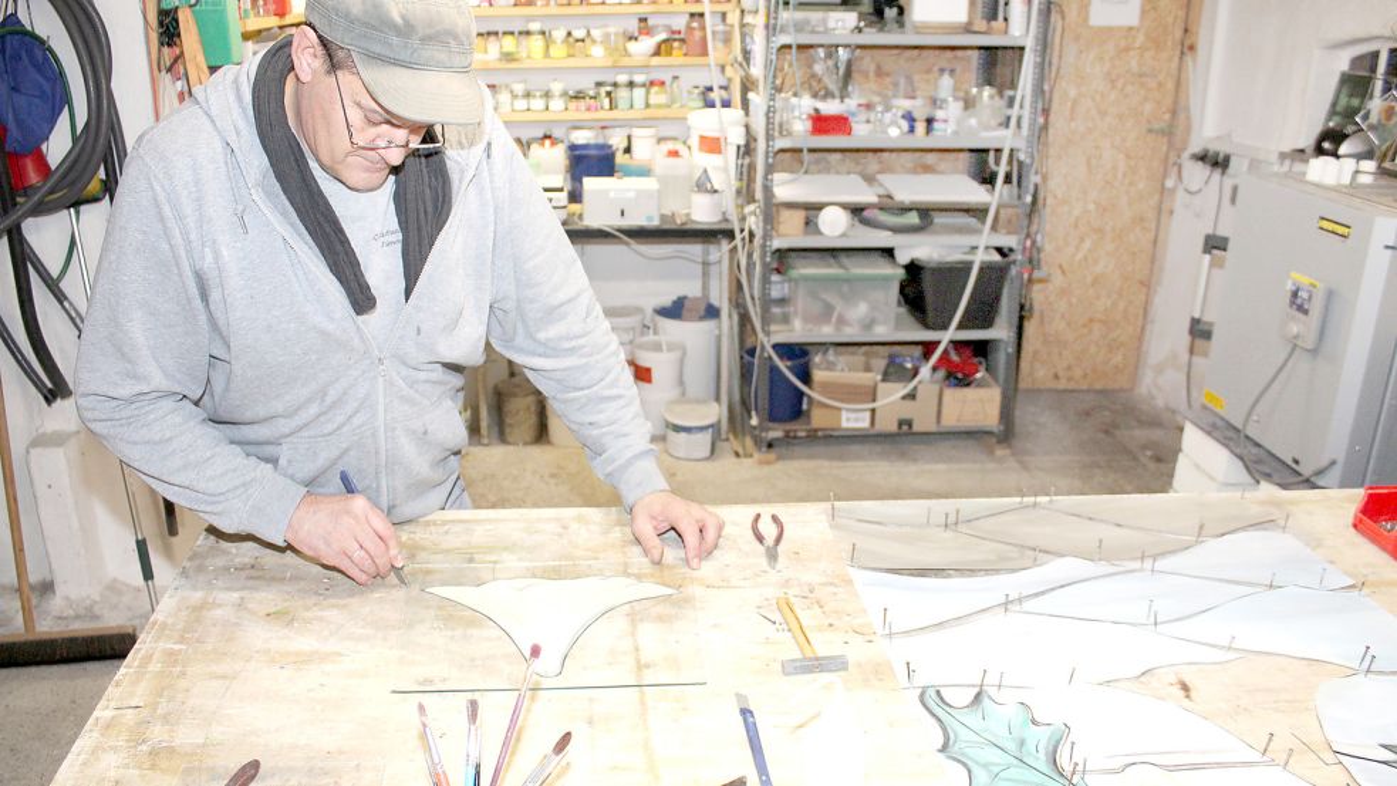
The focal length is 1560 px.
1. I'd like the distance from the camera to the eyeglasses at (383, 144). Measure in m. Just the number.
2.13
2. Next, the distance between the paintbrush at (354, 491) and the dark scarf at (314, 205). Measure in m. Just the number.
0.43
3. From the camera, how far is the paintbrush at (354, 491) (m)? Just the number.
2.31
4. distance camera pixel (479, 650)
Measure in m. Just the number.
2.10
5. So is the dark scarf at (314, 205) further from the camera than 3 m, would you say? (Y/N)
N
